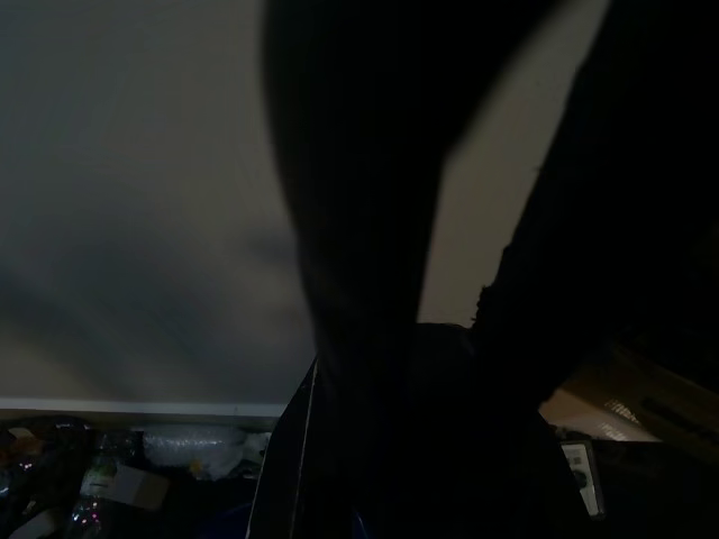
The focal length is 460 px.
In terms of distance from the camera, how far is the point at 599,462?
1.533 ft

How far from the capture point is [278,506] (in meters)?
0.06

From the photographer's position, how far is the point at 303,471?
6.5 cm

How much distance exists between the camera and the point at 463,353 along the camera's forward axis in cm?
7.9

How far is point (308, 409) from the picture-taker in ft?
0.24
